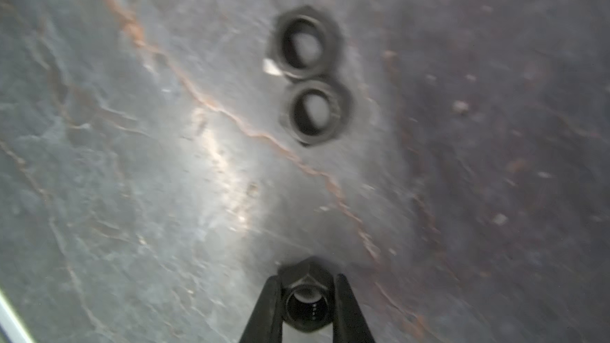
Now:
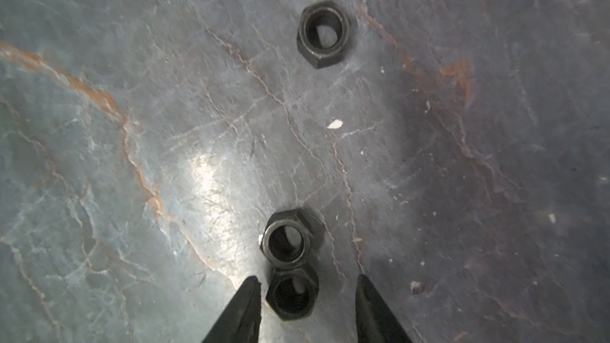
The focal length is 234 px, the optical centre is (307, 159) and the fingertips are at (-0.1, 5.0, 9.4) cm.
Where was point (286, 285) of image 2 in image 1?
[303, 110]
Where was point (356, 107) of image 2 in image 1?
out of view
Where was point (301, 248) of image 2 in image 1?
[319, 57]
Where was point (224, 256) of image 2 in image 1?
[226, 92]
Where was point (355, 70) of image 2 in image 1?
out of view
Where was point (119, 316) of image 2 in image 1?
[112, 177]
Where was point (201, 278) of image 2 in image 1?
[201, 122]
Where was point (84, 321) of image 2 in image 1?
[74, 186]
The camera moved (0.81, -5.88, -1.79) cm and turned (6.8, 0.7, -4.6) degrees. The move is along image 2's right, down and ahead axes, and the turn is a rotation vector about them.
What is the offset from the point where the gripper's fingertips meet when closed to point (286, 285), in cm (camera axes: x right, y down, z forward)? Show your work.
Match in image 1: (303, 110)
Lens distortion: small
Corrected for the turn = (303, 110) rotated by (-6.8, -0.7, 4.6) degrees = (303, 138)
Disparity in y = 138 - 285 = -147 px
Pixels from centre = 138 - 159 = -21 px
Depth = (focal length * move down - pixels from centre * move ahead) / disparity = (234 * (-5.88) - (-21) * (-1.79)) / (-147) = (-1375.92 - 37.59) / (-147) = -1413.51 / (-147) = 9.6 cm
Right of the camera ~ -0.9 cm
Down from the camera ~ 4.9 cm
Offset = (right, down, depth) - fingertips = (-0.9, 4.9, 9.6) - (-0.1, 5.0, 9.4) = (-0.8, -0.1, 0.2) cm
If I closed now, would that point be between the fingertips? yes
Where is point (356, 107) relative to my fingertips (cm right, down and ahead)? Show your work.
Match in image 1: out of view, so can't triangulate
Depth by eye ~ 10.6 cm
Right of the camera ~ 2.2 cm
Down from the camera ~ -2.2 cm
Offset = (right, down, depth) - fingertips = (2.2, -2.2, 10.6) - (-0.1, 5.0, 9.4) = (2.3, -7.2, 1.2) cm
If I closed now, would that point be between the fingertips? no
